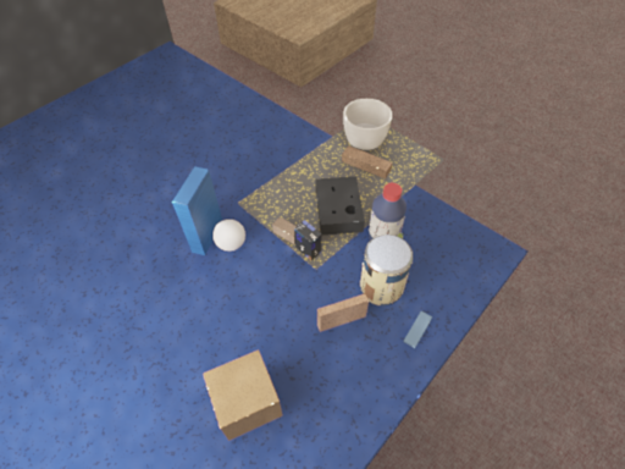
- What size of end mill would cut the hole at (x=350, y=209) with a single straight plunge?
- 2.3 centimeters
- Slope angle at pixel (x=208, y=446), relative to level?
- 0 degrees
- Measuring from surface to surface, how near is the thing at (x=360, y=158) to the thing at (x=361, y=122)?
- 1.8 centimeters
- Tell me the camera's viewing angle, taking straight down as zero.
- 37 degrees
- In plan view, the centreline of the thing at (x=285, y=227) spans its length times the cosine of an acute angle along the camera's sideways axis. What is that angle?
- 36 degrees
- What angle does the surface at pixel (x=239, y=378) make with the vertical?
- 90 degrees
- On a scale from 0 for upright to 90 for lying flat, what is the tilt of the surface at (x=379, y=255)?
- 90 degrees
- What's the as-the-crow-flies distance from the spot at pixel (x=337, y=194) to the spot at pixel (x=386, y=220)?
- 13.8 centimeters
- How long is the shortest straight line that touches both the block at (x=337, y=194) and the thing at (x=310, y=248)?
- 2.7 centimeters
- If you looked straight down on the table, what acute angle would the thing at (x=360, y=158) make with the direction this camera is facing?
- 58 degrees
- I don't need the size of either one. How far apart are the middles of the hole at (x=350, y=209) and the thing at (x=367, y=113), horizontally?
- 24.4 centimeters
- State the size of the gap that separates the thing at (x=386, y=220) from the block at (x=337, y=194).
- 1.0 centimeters
